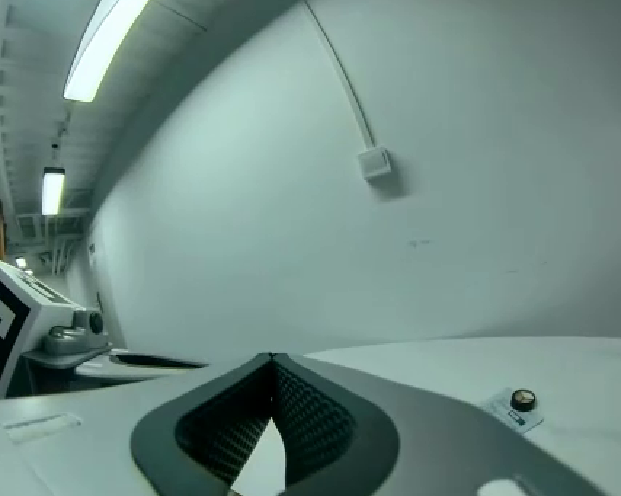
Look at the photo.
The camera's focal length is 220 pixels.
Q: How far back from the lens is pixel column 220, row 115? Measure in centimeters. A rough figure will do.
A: about 89 centimeters
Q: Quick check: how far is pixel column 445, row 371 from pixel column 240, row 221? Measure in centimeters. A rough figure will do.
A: about 89 centimeters
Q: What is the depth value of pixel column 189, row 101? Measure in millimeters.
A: about 977 millimeters
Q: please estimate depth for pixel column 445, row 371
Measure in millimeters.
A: about 477 millimeters
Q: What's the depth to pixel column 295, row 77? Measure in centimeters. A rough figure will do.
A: about 71 centimeters
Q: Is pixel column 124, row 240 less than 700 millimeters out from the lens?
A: nope
